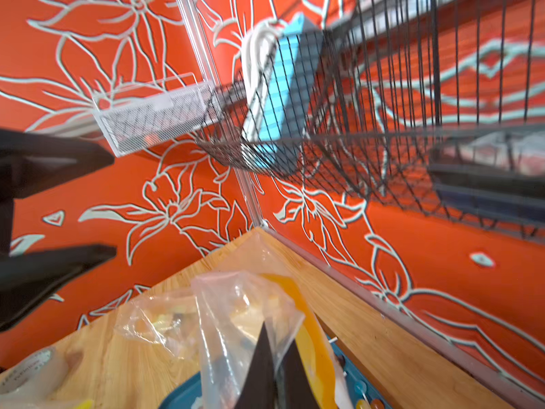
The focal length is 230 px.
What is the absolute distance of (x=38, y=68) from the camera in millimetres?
504

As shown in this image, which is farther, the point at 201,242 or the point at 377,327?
the point at 201,242

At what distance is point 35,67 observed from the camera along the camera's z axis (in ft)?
1.647

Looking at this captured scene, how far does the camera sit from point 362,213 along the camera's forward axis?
16.08 inches

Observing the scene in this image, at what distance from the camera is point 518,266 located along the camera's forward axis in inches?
9.88

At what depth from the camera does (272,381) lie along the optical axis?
67mm

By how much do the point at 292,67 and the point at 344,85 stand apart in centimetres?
10.3

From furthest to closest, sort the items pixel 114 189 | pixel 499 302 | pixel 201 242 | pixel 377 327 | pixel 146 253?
pixel 201 242 → pixel 146 253 → pixel 114 189 → pixel 377 327 → pixel 499 302

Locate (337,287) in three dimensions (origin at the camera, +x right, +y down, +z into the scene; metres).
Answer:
(0.129, 0.153, 0.458)

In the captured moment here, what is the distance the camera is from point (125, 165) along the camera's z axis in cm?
62.0

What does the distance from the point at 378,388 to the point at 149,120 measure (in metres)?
0.597

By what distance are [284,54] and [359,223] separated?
0.291m

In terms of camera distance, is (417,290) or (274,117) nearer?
(274,117)

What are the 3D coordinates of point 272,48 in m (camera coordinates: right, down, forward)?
(0.000, -0.179, 0.278)

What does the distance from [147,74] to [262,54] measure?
46.2 cm

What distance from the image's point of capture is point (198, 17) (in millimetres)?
599

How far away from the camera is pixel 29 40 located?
0.488 meters

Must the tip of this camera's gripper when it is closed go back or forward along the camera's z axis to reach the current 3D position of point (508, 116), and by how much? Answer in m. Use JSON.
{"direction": "forward", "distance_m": 0.105}

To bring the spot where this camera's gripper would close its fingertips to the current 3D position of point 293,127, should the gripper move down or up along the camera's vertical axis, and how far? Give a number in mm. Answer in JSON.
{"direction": "up", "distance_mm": 140}

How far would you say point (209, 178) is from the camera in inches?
28.95

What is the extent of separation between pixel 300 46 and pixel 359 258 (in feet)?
1.181

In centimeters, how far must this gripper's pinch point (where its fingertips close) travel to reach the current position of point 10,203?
15.2

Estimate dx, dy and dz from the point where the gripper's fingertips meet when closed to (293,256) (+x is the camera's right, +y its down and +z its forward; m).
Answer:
(0.052, 0.074, 0.493)

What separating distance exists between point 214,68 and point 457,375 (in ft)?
2.499

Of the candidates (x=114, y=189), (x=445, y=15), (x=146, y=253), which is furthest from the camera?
(x=146, y=253)

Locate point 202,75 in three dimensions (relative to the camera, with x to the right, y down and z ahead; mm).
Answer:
(-201, -350, 660)

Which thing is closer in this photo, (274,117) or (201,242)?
(274,117)
